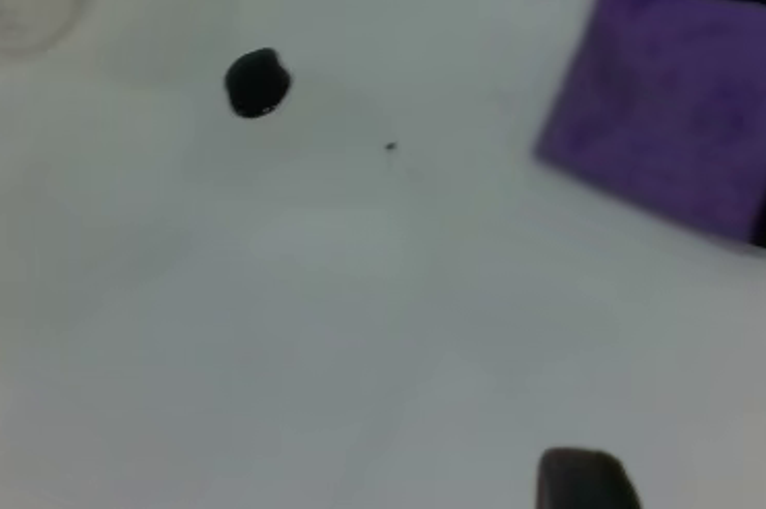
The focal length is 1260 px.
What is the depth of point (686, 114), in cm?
53.8
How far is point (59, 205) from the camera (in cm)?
58.6
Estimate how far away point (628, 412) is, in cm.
49.1
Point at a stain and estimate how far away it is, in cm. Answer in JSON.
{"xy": [257, 83], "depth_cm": 59.5}
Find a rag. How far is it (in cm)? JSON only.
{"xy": [700, 100], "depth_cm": 54.0}
